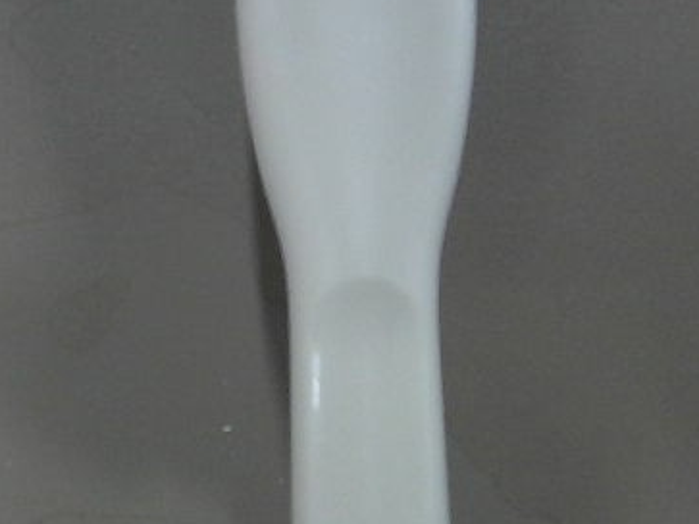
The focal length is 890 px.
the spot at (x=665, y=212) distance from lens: 20.8cm
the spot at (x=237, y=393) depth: 20.8cm
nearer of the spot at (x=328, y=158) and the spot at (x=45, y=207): The spot at (x=328, y=158)
